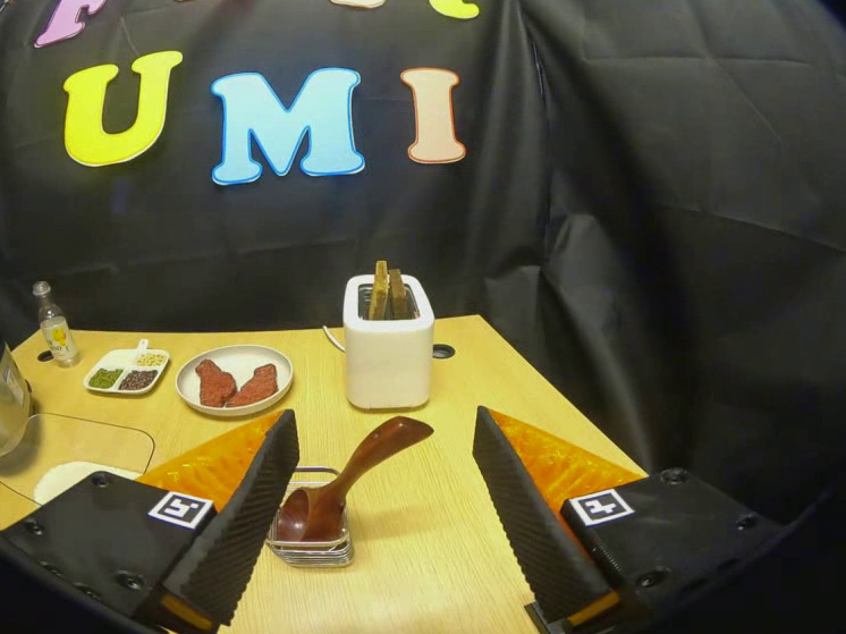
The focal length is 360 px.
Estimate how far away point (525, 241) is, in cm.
96.3
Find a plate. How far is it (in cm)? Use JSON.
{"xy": [234, 380], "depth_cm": 53.4}
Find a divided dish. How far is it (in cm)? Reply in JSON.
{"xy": [125, 374], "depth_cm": 51.6}
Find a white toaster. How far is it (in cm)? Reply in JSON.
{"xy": [387, 355], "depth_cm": 45.5}
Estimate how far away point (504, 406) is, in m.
0.48
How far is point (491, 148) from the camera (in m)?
0.93
